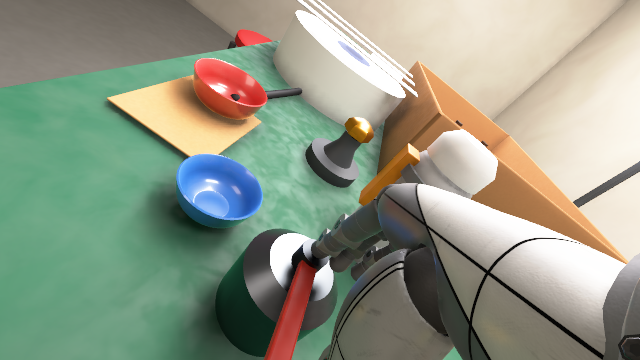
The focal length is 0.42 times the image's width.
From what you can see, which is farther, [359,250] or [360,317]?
[359,250]

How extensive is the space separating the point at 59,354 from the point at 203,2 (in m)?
3.307

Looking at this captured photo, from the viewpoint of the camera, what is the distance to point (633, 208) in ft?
3.855

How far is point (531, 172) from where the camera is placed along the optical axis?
0.966 m

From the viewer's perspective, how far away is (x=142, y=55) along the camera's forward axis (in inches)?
69.88

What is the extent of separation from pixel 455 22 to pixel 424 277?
2853mm

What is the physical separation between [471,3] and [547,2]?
533 millimetres

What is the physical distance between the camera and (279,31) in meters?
2.713

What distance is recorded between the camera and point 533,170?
96.4cm

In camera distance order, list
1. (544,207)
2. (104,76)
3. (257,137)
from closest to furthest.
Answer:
(104,76) → (257,137) → (544,207)

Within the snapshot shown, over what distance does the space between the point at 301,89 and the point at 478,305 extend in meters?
0.655

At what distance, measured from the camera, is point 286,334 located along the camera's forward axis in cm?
16.7

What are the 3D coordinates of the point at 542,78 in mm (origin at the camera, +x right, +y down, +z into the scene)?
(1847, -843, 2356)

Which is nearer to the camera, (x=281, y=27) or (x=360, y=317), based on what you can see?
(x=360, y=317)

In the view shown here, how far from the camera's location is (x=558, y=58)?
2302 millimetres

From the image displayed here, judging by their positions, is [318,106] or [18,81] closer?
[318,106]

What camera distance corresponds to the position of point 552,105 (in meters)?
2.030

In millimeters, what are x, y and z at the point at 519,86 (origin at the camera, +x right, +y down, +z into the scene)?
(1728, -810, 2459)

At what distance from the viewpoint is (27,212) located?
0.214m

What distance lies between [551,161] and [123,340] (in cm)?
216.6

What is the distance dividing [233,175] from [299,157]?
173 mm

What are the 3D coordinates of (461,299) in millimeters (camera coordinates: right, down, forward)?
(32, 27, 64)

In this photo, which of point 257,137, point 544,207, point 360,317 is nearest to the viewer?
point 360,317
